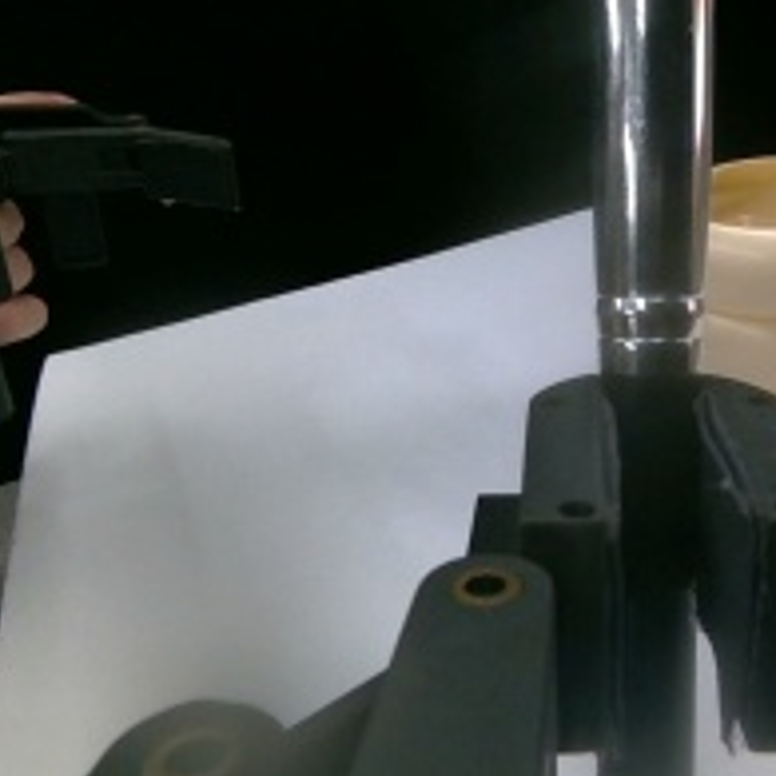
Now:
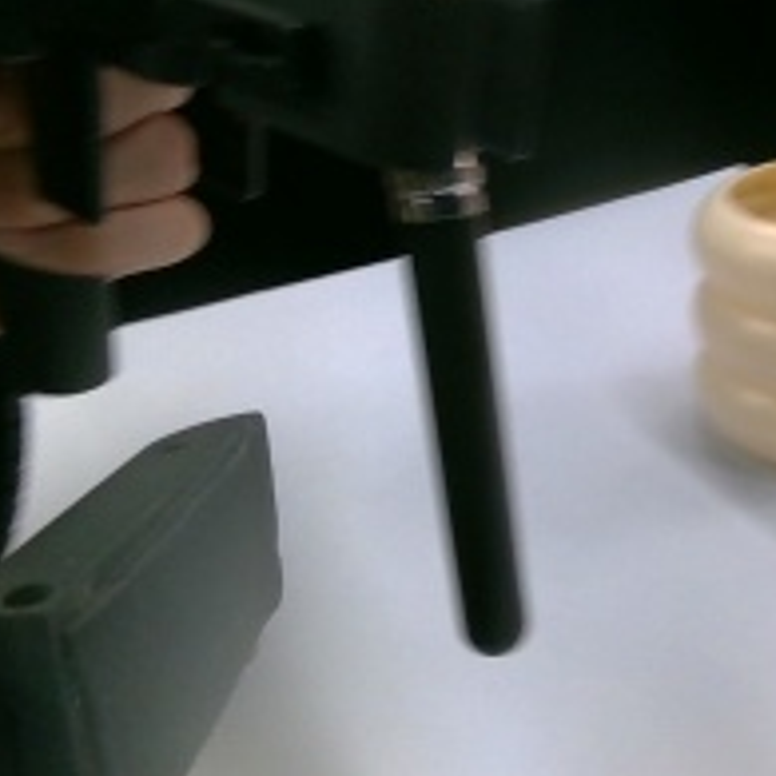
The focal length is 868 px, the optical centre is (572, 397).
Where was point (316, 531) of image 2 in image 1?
[303, 519]
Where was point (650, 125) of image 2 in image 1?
hidden
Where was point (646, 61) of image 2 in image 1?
hidden
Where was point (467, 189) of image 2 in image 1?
moved
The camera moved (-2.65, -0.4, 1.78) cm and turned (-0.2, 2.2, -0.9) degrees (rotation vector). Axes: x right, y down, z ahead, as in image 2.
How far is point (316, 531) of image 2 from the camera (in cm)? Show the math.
Match in image 1: (303, 519)
Lens distortion: small
Without the rotation = (303, 519) rotated by (0.2, -2.2, 0.9) degrees = (264, 513)
Shift in x = 264 - 316 = -52 px
Pixels from centre = 264 - 572 = -308 px
Depth = (focal length * move right - pixels from centre * move ahead) / shift = (868 * (-2.65) - (-308) * 1.78) / (-52) = (-2300.2 - (-548.24)) / (-52) = -1751.96 / (-52) = 33.7 cm
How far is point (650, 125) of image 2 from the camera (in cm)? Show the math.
Match in image 1: hidden, so can't triangulate
Depth by eye: about 101.5 cm
